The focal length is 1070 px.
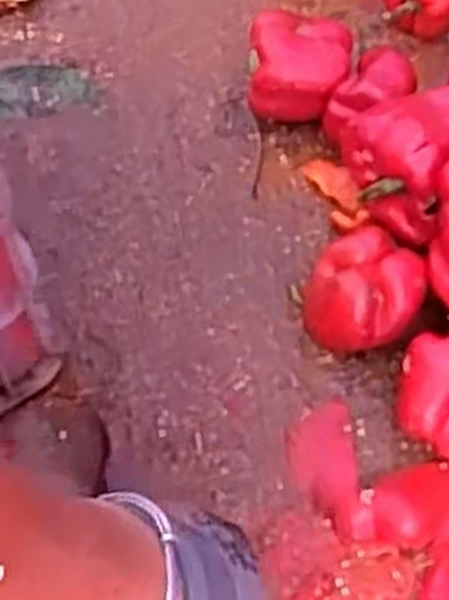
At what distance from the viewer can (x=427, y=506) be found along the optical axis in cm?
67.6

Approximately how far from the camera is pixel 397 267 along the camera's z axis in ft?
2.330

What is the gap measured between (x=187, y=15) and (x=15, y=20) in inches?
5.83

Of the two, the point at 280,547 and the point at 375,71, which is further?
the point at 375,71

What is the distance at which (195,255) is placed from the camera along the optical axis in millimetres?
787

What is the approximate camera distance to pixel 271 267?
0.777 metres

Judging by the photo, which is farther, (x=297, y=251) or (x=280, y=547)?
(x=297, y=251)

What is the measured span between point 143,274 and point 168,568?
1.277 ft

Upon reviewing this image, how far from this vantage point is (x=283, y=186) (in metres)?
0.816

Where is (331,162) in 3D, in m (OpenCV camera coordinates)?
(0.084, -0.109, 0.831)

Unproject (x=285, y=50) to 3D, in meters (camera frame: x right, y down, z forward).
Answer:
(0.046, -0.187, 0.786)

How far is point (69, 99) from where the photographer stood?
2.865 feet

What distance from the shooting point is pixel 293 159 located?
0.830 m

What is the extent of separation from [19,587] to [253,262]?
0.456m

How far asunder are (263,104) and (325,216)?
0.097m

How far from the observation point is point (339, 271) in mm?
714

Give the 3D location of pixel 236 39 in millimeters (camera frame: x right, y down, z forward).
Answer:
(10, -220, 889)

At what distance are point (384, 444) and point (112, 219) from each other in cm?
26.4

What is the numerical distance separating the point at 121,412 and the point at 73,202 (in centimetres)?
17.9

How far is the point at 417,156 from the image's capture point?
2.313 ft
